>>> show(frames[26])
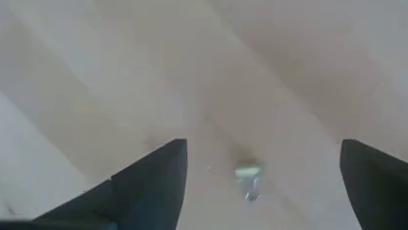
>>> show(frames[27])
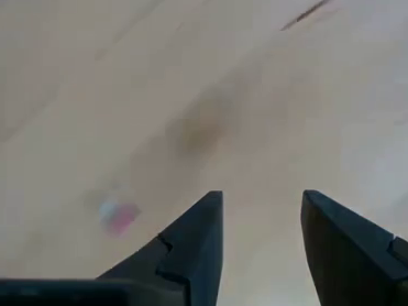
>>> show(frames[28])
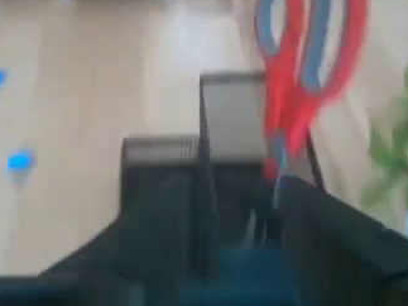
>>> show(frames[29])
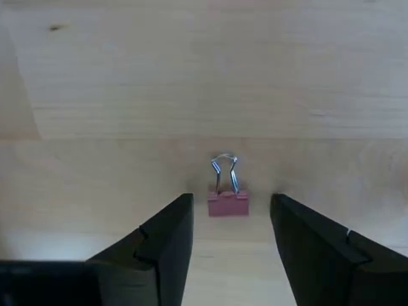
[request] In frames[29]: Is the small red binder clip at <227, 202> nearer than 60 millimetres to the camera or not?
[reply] No
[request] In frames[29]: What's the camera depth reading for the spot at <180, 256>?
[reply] Somewhere near 80 millimetres.
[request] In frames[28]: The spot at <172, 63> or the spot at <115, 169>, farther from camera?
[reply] The spot at <172, 63> is more distant.
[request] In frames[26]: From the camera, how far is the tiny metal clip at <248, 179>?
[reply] It's roughly 201 millimetres from the lens.
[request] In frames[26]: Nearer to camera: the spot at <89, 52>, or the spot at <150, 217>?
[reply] The spot at <150, 217> is in front.
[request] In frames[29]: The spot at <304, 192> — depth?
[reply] Looks like 104 millimetres.
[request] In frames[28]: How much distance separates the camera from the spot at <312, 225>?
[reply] 85 millimetres from the camera.
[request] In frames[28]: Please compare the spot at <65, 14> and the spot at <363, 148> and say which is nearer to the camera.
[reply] That's the spot at <363, 148>.
